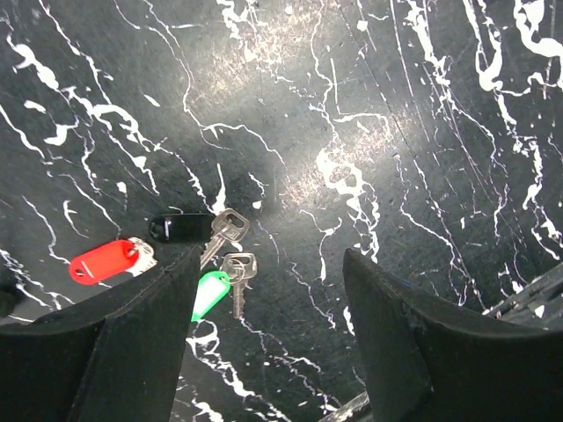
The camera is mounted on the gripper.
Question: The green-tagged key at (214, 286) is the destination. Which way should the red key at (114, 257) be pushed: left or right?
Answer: right

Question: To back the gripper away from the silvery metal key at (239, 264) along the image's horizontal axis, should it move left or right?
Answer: right

